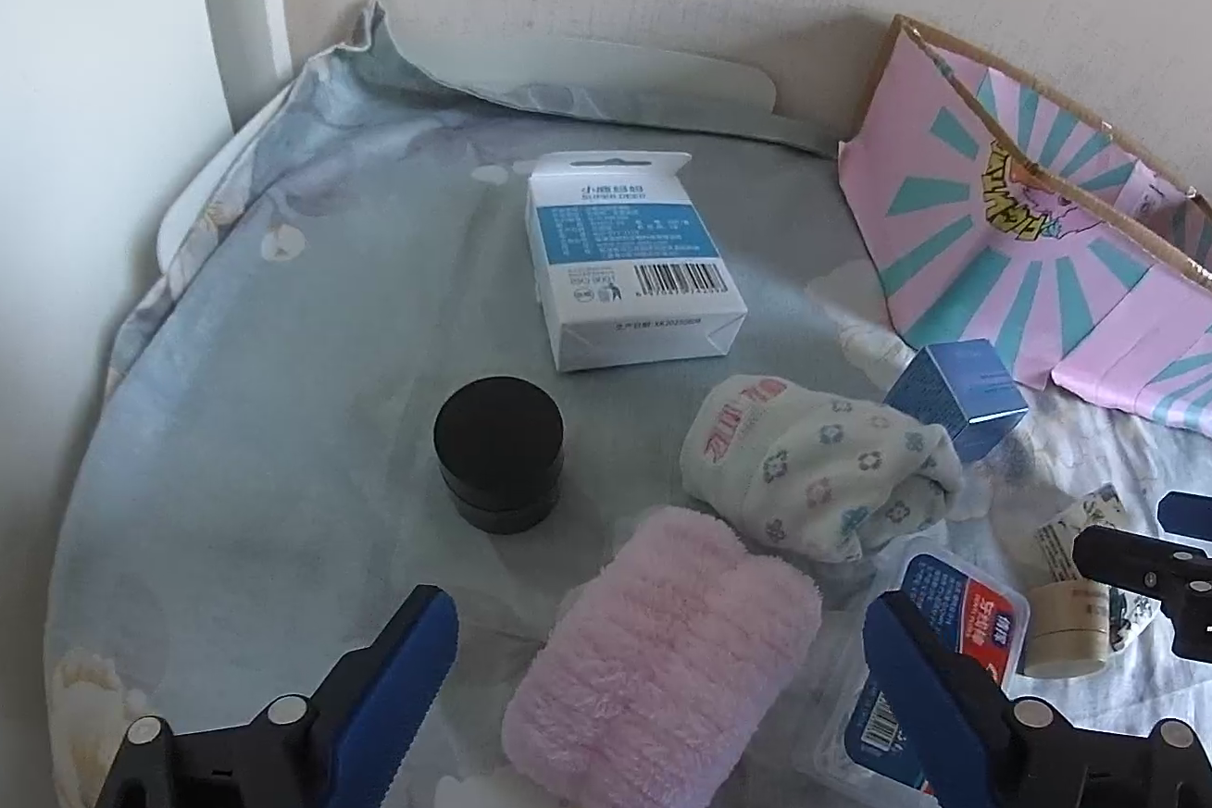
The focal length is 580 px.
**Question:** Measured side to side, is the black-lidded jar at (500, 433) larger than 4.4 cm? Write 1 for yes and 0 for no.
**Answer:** 0

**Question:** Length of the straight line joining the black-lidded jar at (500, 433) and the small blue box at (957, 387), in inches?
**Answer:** 5.7

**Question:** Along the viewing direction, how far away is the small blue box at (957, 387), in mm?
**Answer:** 175

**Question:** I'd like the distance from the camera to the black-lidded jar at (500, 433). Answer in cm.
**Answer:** 14.1

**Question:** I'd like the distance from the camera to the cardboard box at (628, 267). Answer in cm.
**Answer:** 18.6

